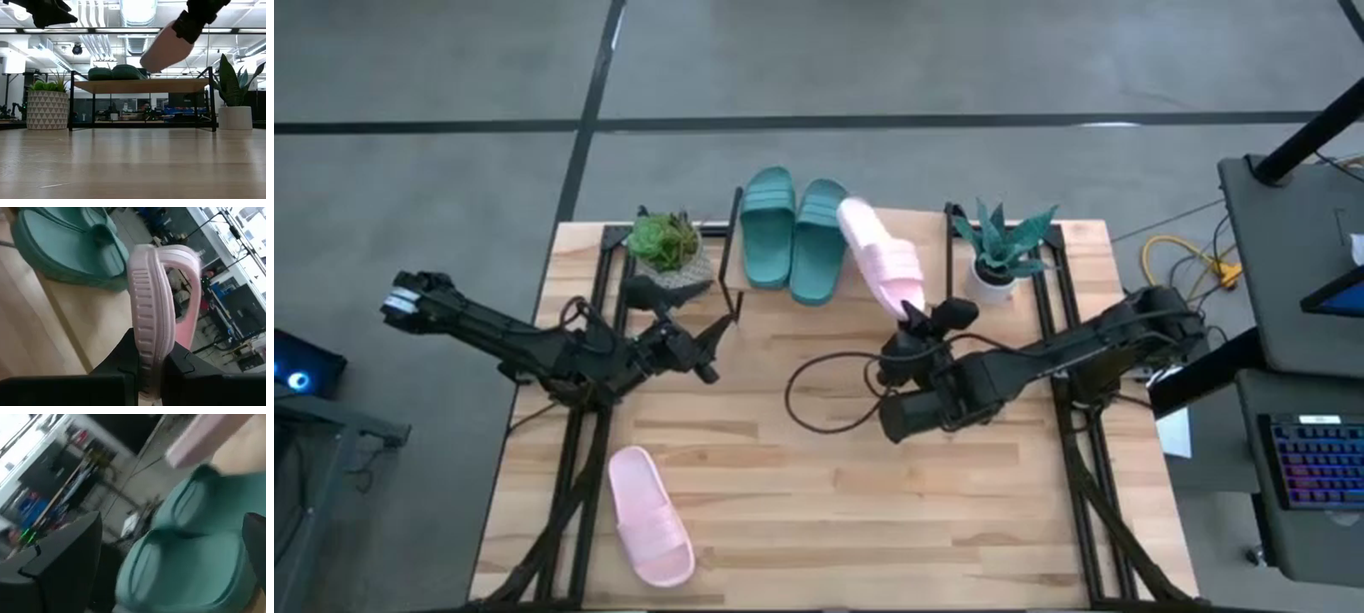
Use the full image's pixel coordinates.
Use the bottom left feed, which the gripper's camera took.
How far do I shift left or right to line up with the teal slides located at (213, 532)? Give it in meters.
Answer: Just about 0.064 m right.
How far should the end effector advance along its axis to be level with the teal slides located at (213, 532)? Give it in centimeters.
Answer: That'd be 17.5 cm.
